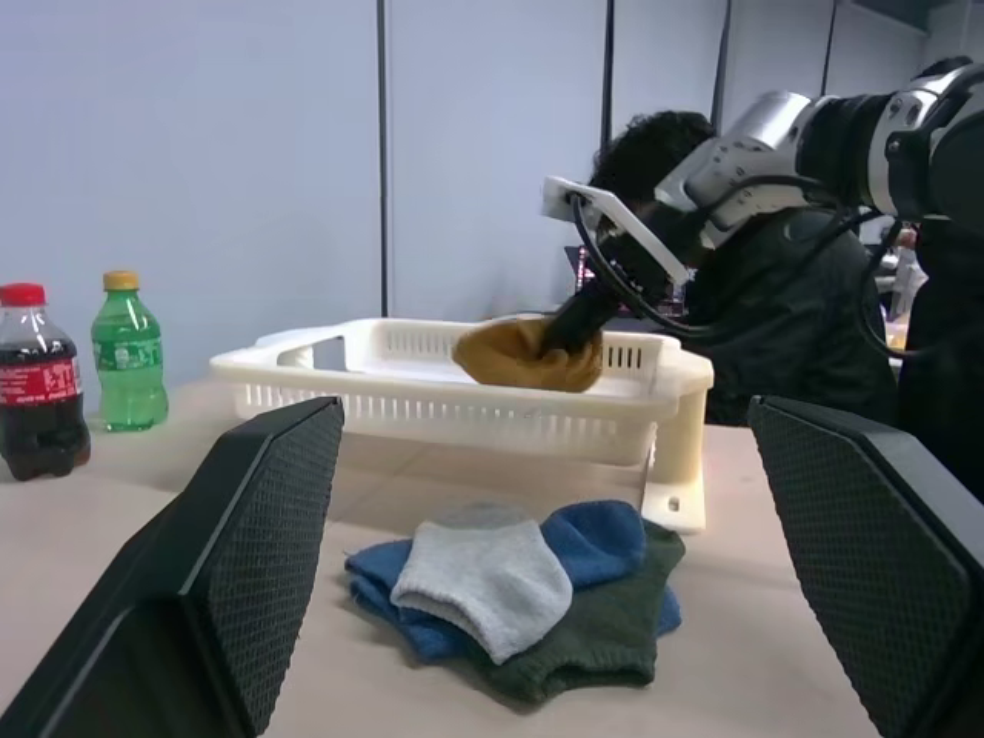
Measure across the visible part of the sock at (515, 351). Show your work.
Physical span ≈ 11.0 cm
Edge pixels: (454, 346), (601, 358)
Span in pixels = √((601 − 454)² + (358 − 346)²) = 147 px
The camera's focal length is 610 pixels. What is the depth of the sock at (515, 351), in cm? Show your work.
Distance from the camera = focal length × physical span ÷ span in pixels = 610 × 11.0 ÷ 147 = 45.6 cm
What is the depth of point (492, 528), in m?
0.374
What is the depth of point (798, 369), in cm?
86.3
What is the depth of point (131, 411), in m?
0.625
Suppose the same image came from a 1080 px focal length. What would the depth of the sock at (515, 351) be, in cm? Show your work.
Distance from the camera = focal length × physical span ÷ span in pixels = 1080 × 11.0 ÷ 147 = 80.8 cm
